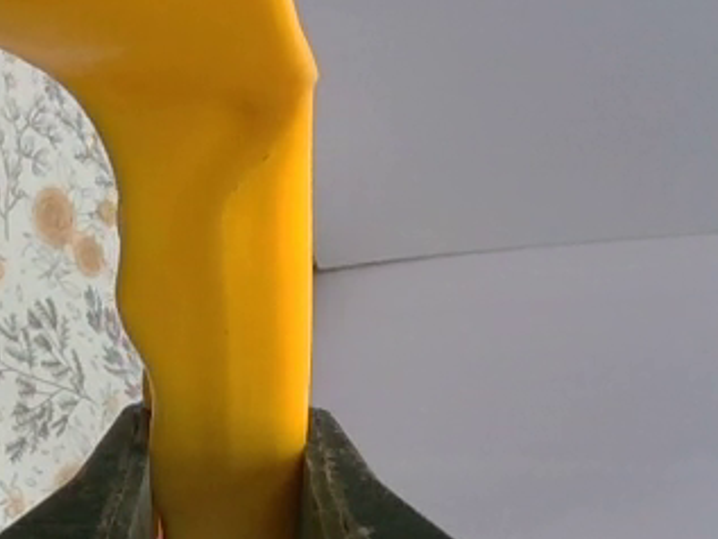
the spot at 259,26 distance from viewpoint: 8.8 centimetres.
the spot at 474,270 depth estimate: 85.3 centimetres.
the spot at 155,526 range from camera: 11.8 centimetres.
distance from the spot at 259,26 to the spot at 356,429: 67.9 centimetres.
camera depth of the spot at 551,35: 70.9 centimetres.
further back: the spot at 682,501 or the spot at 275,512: The spot at 682,501.
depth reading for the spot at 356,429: 74.9 centimetres.
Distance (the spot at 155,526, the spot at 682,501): 56.3 centimetres.
